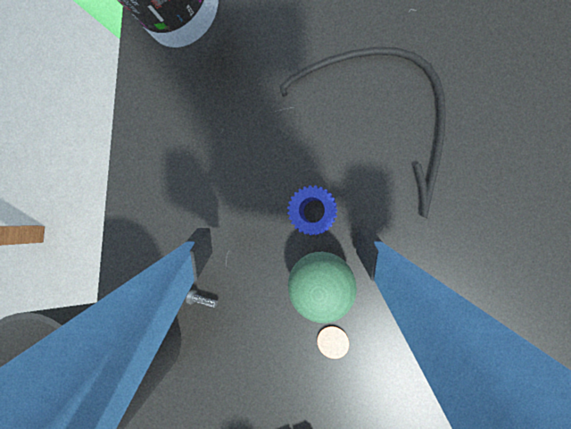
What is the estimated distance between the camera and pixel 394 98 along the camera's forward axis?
0.528ft

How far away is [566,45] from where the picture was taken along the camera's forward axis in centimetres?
14.2

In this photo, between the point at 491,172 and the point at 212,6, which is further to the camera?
the point at 212,6

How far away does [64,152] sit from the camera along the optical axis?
1.28 meters

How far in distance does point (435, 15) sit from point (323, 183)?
12.6 cm

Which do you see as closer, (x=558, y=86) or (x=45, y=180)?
(x=558, y=86)

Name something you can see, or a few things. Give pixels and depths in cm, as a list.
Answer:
- bolt (200, 299): 17.7 cm
- ball (322, 287): 12.8 cm
- gear (301, 199): 14.9 cm
- coin (333, 341): 16.2 cm

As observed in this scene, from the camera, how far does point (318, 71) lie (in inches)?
6.77

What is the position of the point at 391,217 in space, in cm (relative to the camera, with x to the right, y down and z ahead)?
(6.7, 0.2, 15.9)

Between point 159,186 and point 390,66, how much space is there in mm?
186

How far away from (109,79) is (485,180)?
1613 millimetres

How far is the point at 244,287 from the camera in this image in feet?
0.58

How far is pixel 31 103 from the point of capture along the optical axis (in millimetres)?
1341

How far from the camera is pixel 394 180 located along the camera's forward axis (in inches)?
6.27

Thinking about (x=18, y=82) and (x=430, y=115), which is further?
(x=18, y=82)

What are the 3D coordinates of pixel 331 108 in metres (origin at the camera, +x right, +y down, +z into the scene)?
(0.031, -0.072, 0.169)

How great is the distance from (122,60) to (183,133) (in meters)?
0.09

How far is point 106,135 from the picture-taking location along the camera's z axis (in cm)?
123.0
